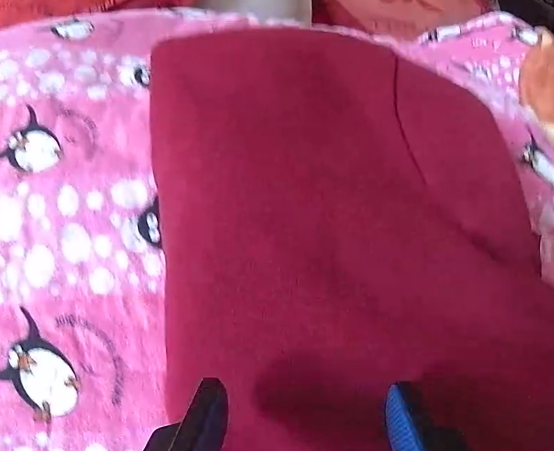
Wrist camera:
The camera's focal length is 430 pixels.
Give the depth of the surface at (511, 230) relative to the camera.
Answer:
0.177 m
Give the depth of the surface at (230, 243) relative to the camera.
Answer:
0.159 m
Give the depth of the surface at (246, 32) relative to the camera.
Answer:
0.217 m
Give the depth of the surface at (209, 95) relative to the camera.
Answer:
0.192 m
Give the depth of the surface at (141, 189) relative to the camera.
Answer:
0.227 m
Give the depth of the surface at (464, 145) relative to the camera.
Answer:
0.195 m
